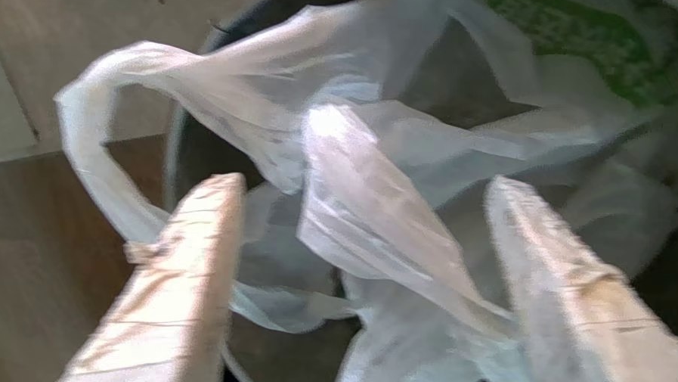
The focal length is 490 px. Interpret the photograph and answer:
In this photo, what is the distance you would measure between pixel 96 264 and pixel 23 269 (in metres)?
0.211

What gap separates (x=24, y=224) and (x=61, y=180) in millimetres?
161

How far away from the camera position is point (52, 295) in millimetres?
863

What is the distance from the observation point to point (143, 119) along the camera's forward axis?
613 mm

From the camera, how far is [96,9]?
0.582 m

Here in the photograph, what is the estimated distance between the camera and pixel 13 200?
799 millimetres

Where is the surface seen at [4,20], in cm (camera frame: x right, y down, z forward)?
(-44.4, -22.5, 64.9)

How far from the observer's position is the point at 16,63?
670 mm

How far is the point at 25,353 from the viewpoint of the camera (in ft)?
3.260

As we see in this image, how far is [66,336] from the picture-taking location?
0.904 metres

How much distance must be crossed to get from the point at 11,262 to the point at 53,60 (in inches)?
17.39

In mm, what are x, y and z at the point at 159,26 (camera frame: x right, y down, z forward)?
(-202, -183, 554)

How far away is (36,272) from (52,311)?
84 millimetres

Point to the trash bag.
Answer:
[369,135]

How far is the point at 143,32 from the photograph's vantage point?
565 mm
